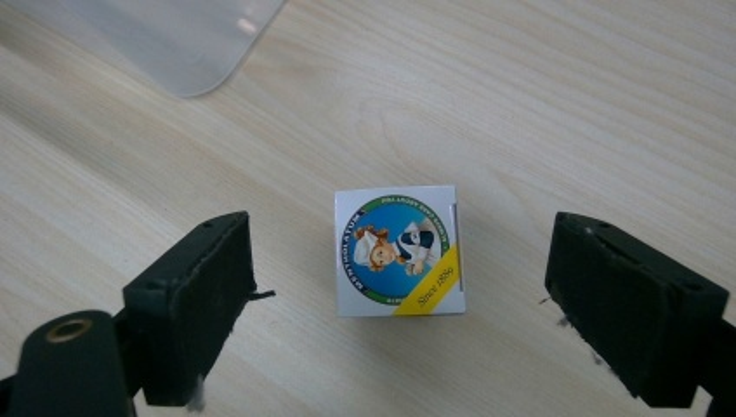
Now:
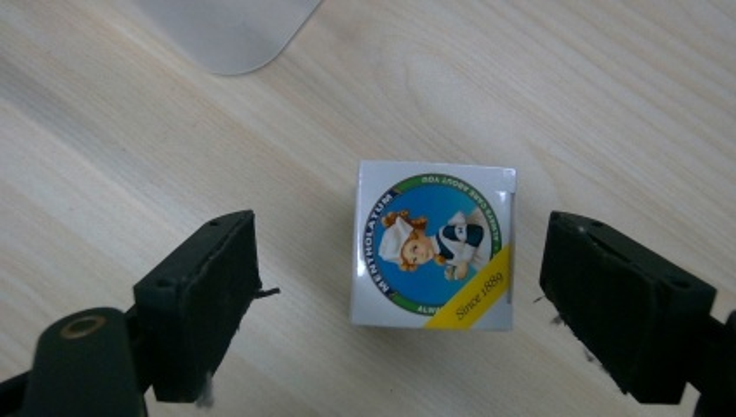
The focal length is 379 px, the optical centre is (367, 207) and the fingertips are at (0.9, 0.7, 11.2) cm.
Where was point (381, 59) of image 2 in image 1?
[362, 118]
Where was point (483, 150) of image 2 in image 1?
[453, 178]
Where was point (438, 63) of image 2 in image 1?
[408, 114]
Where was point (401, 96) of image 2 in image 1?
[381, 144]
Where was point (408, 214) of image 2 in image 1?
[373, 227]
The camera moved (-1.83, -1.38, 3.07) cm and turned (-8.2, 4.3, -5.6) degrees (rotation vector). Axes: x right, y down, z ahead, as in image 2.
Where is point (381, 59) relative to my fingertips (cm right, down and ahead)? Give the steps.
Same point in image 1: (362, 118)
Lens distortion: small
With the camera's turn undone = (362, 118) rotated by (8.2, -4.3, 5.6) degrees = (344, 57)
Disparity in x = 344 - 381 = -37 px
Pixels from centre = 344 - 367 = -23 px
Depth = (focal length * move right - pixels from centre * move ahead) / disparity = (379 * (-1.83) - (-23) * 3.07) / (-37) = (-693.57 - (-70.61)) / (-37) = -622.96 / (-37) = 16.8 cm
Right of the camera = (x - centre x) * depth / focal length = (381 - 367) * 16.8 / 379 = 0.6 cm
Down from the camera = (y - centre y) * depth / focal length = (59 - 207) * 16.8 / 379 = -6.6 cm
From the fingertips = (right, down, depth) - fingertips = (0.6, -6.6, 16.8) - (0.9, 0.7, 11.2) = (-0.3, -7.3, 5.6) cm
Would the fingertips close on that exact spot? no
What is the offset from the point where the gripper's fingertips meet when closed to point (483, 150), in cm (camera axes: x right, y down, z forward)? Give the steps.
Same point in image 1: (453, 178)
Lens distortion: small
With the camera's turn undone = (453, 178) rotated by (8.2, -4.3, 5.6) degrees = (430, 131)
Disparity in x = 430 - 483 = -53 px
Pixels from centre = 430 - 367 = 63 px
Depth = (focal length * move right - pixels from centre * move ahead) / disparity = (379 * (-1.83) - 63 * 3.07) / (-53) = (-693.57 - 193.41) / (-53) = -886.98 / (-53) = 16.7 cm
Right of the camera = (x - centre x) * depth / focal length = (483 - 367) * 16.7 / 379 = 5.1 cm
Down from the camera = (y - centre y) * depth / focal length = (150 - 207) * 16.7 / 379 = -2.5 cm
From the fingertips = (right, down, depth) - fingertips = (5.1, -2.5, 16.7) - (0.9, 0.7, 11.2) = (4.2, -3.2, 5.5) cm
Would the fingertips close on that exact spot? no
